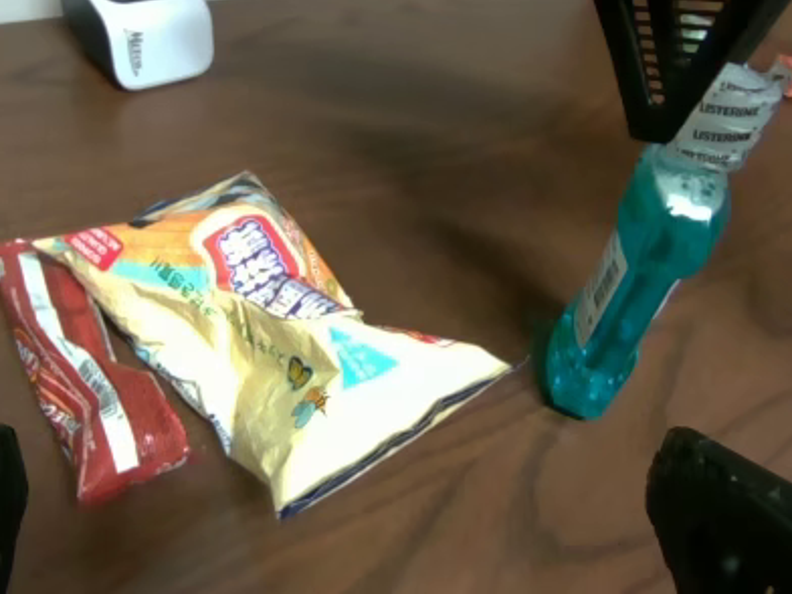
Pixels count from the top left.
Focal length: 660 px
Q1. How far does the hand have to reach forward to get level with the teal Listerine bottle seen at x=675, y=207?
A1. Approx. 0.160 m.

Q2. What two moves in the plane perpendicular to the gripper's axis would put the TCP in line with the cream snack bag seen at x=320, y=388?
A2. 0.004 m to the left / 0.087 m down.

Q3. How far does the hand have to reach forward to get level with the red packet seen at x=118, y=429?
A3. Approx. 0.124 m.

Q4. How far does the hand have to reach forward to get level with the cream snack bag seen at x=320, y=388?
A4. Approx. 0.122 m.

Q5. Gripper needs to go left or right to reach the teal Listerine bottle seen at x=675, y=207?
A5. Right.

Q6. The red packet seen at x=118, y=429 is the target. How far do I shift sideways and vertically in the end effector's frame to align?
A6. 0.083 m to the left / 0.110 m down.

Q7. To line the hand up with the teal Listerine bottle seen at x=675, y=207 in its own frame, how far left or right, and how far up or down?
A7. 0.133 m to the right / 0.030 m down.

